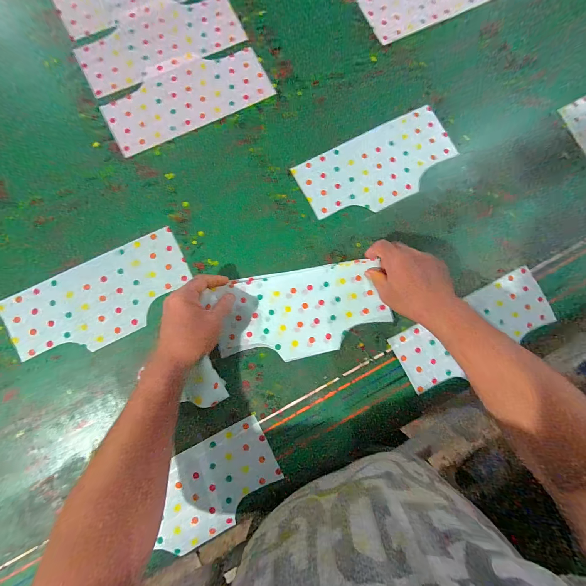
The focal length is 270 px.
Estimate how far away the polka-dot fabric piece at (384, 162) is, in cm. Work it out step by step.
Endpoints: (308, 202), (448, 135)
Real size ≈ 27.5 cm
Size in the image = sqrt((448 - 308)^2 + (202 - 135)^2) = 155 px
Distance = focal length * real size / size in the image = 270 * 27.5 / 155 = 47.9 cm
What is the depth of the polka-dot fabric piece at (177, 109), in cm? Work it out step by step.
Endpoints: (110, 131), (261, 65)
Real size ≈ 28.9 cm
Size in the image = sqrt((261 - 110)^2 + (131 - 65)^2) = 165 px
Distance = focal length * real size / size in the image = 270 * 28.9 / 165 = 47.3 cm
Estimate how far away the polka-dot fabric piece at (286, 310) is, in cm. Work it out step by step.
Endpoints: (219, 341), (393, 312)
Real size ≈ 28.5 cm
Size in the image = sqrt((393 - 219)^2 + (341 - 312)^2) = 176 px
Distance = focal length * real size / size in the image = 270 * 28.5 / 176 = 43.7 cm
